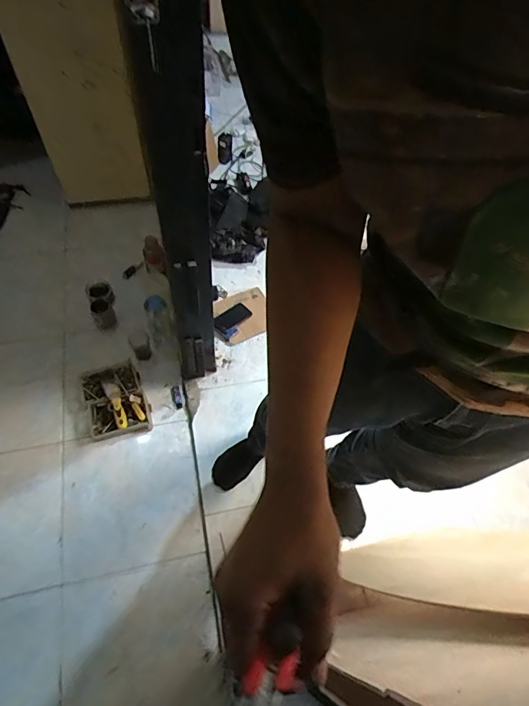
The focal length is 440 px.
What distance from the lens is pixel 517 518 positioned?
4.439ft

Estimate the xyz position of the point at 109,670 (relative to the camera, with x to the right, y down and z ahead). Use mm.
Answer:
(-378, 773, 1078)

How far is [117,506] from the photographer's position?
1267 mm

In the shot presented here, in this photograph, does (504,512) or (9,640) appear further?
(504,512)

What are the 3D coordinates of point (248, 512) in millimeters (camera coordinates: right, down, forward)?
(-47, 464, 1278)

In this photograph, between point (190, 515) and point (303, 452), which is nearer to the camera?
point (303, 452)

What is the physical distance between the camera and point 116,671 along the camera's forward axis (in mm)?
1079

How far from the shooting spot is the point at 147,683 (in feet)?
3.527

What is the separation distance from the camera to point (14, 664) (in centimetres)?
108.3

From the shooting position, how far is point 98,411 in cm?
134.7

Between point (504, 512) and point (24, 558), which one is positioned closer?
point (24, 558)

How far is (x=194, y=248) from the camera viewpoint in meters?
0.963

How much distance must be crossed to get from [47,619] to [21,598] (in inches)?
3.52

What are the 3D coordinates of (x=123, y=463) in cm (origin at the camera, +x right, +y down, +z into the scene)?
(-42.5, 33.2, 132.5)

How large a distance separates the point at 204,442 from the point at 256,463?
176 millimetres

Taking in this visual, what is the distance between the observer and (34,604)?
1150 millimetres

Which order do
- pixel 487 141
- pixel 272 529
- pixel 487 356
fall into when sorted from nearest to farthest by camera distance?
pixel 487 141 → pixel 272 529 → pixel 487 356

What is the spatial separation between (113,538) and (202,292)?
0.734 meters

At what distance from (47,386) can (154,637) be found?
80.2 cm

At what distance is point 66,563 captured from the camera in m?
1.191

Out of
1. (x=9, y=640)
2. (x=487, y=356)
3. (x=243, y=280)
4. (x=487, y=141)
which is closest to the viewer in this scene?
(x=487, y=141)

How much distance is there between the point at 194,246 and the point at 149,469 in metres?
0.718

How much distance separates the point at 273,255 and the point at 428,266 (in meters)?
0.141
